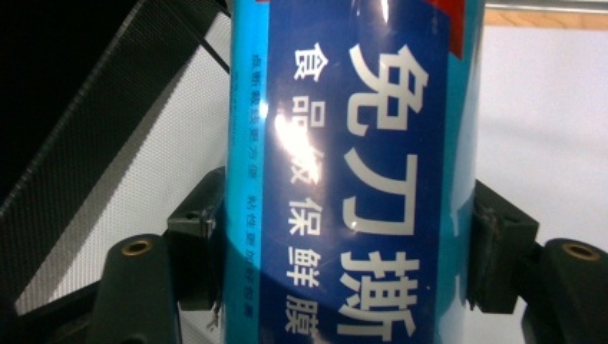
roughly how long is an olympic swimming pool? an olympic swimming pool is 50 meters long.
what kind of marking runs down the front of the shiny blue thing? large white chinese characters
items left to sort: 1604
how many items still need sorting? there are 1604 items left to sort.
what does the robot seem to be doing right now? it seems to be holding a blue package between its gripper fingers.
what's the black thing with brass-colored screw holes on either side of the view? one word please gripper
Give the depth of the tube at <352, 144> relative to the camera. 0.059 m
